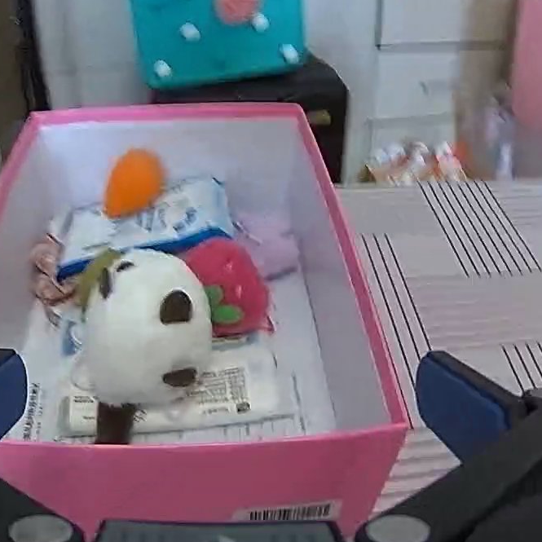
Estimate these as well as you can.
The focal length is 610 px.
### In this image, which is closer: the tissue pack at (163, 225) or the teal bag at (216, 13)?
The tissue pack, it seems.

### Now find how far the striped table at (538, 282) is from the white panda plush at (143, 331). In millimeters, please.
About 333 millimeters.

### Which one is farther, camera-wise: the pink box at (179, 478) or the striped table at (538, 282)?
My answer is the striped table.

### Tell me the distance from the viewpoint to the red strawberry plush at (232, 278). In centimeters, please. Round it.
Close to 37 centimeters.

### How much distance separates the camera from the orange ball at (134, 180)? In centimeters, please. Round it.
45 centimeters, roughly.

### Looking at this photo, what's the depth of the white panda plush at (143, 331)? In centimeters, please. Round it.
Its depth is about 30 centimeters.

